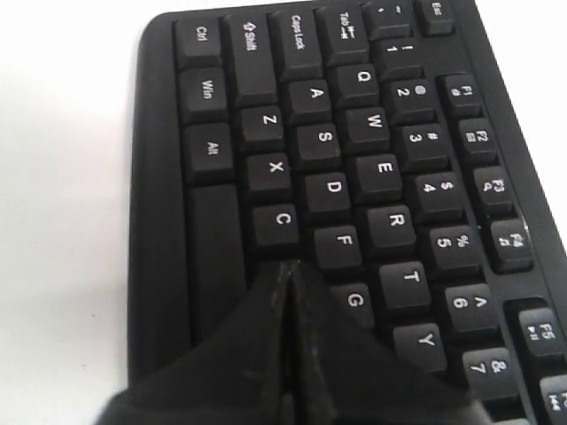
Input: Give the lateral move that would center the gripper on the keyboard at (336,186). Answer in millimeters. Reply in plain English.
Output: Taken left-right from the claw, the keyboard at (336,186) is located 17 millimeters right.
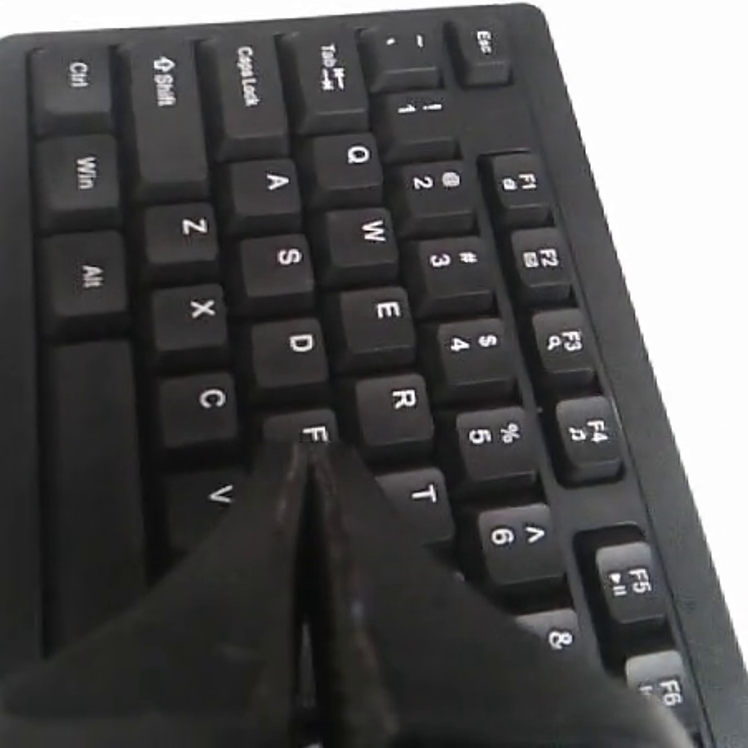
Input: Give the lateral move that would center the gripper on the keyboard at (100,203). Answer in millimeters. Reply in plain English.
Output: Taken left-right from the claw, the keyboard at (100,203) is located 42 millimeters left.
